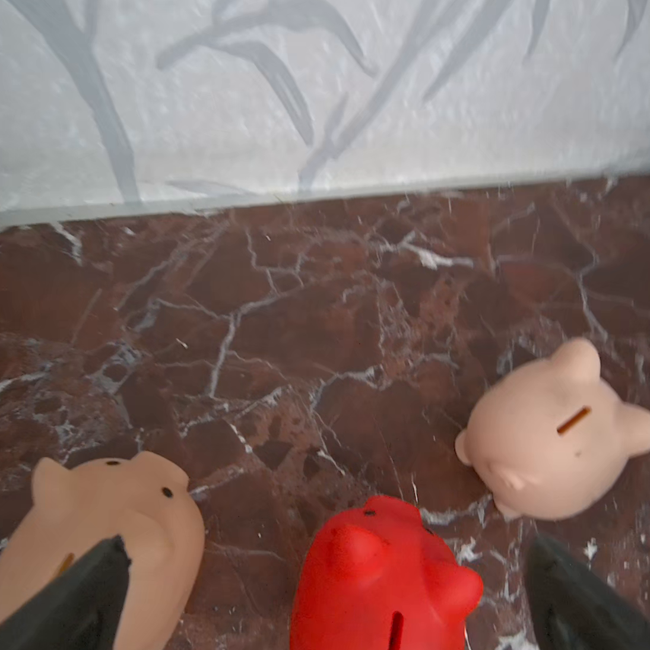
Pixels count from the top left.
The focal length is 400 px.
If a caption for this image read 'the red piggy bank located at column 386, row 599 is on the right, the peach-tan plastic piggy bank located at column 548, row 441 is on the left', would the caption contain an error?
yes
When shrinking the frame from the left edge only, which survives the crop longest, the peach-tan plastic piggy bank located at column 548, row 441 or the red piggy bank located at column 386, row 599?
the peach-tan plastic piggy bank
